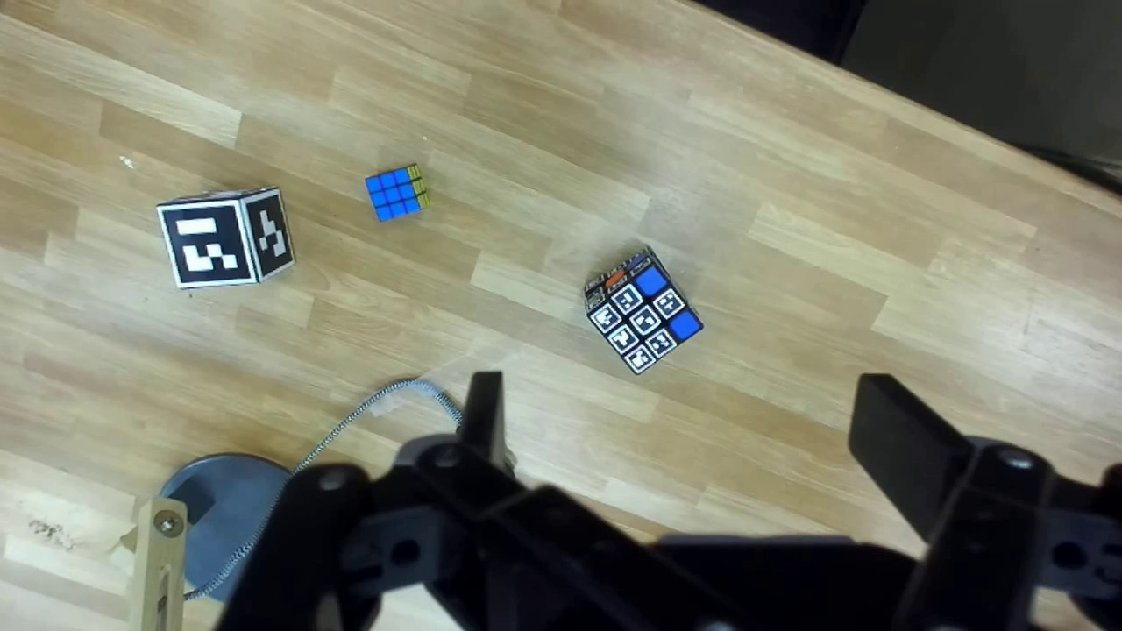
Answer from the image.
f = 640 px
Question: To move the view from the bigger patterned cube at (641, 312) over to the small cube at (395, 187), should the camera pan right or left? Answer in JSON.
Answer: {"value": "left"}

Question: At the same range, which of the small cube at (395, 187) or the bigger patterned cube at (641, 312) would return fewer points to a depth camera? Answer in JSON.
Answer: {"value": "the small cube"}

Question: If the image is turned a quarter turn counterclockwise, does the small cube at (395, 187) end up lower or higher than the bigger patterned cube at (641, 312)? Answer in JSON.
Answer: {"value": "lower"}

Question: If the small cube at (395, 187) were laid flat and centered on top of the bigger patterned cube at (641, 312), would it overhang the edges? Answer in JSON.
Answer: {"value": "no"}

